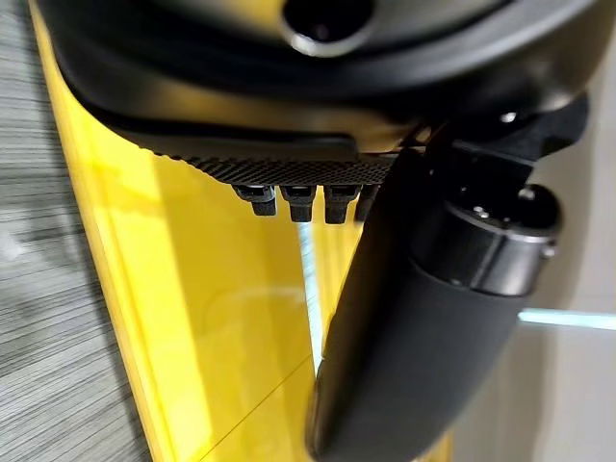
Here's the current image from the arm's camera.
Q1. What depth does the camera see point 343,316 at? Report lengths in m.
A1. 0.075 m

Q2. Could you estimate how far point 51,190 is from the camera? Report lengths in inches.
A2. 19.3 in

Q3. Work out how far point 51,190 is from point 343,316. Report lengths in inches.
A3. 24.9 in

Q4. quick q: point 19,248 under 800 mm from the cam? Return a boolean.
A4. true

